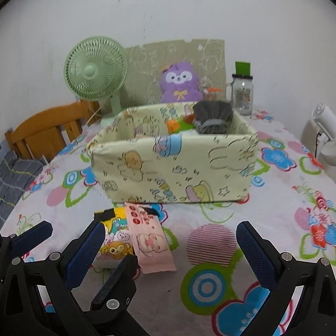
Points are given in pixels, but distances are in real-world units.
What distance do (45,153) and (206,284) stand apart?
1120 mm

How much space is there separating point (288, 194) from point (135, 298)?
9.95 inches

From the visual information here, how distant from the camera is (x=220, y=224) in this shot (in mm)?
180

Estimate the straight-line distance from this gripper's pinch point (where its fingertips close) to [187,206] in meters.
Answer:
0.09

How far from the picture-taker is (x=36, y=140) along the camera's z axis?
0.77 metres

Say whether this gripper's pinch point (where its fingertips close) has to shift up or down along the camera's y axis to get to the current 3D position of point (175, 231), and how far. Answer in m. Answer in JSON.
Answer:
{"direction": "down", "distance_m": 0.032}

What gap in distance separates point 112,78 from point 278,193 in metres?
0.49

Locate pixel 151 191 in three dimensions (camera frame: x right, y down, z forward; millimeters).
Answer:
(-20, 29, 198)

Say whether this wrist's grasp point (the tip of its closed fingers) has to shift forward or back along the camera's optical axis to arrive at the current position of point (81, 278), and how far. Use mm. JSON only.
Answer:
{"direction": "back", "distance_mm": 61}

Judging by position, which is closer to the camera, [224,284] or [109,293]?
[109,293]

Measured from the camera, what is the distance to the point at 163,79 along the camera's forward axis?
1.678ft

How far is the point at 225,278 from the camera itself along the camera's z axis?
125mm

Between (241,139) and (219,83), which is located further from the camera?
(219,83)

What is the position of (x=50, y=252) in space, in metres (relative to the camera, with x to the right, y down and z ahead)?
(-0.174, 0.120, 0.161)

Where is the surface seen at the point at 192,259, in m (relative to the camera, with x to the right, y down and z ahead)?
(0.026, 0.097, 0.150)

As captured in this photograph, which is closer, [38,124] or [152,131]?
[152,131]

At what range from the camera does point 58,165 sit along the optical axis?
35.9cm

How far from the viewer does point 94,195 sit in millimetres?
250

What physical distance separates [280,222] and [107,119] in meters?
0.60

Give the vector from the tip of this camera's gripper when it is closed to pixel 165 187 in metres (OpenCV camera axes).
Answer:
(-0.007, -0.019, 0.066)

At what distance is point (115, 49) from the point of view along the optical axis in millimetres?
347

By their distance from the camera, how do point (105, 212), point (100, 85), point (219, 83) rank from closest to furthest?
point (105, 212), point (100, 85), point (219, 83)

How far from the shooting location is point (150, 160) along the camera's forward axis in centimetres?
16.7

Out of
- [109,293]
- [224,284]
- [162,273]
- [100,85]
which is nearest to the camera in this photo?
[109,293]

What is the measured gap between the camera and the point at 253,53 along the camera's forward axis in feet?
1.47

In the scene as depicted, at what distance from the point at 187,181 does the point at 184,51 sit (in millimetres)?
571

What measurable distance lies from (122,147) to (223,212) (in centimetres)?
14.7
